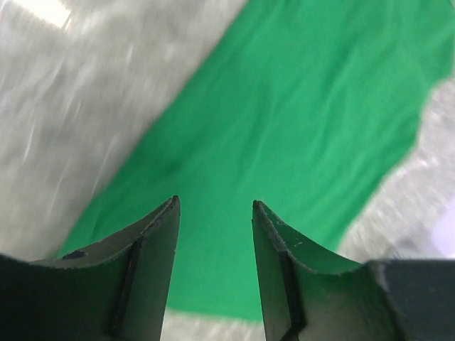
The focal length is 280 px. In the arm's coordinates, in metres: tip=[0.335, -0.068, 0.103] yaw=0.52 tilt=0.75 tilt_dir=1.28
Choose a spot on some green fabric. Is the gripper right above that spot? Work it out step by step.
Green fabric: at (299, 113)
Spot straight below the gripper: (154, 157)
Offset right in the picture ≈ 0.153 m
Offset up in the picture ≈ 0.020 m
Picture right, in the arm's axes = (cos(yaw), sin(yaw)) = (cos(0.52), sin(0.52)) = (0.868, 0.497)
Picture up, in the arm's axes = (-sin(yaw), cos(yaw)) = (-0.497, 0.868)
Move = offset right × picture right + offset up × picture up = 0.153 × (0.868, 0.497) + 0.020 × (-0.497, 0.868) = (0.123, 0.093) m
New position = tip + move = (0.335, -0.068) + (0.123, 0.093) = (0.458, 0.025) m
Distance to move = √(0.123² + 0.093²) = 0.154 m
Lined up (within 0.02 m)? 0.154 ≥ 0.02, so no
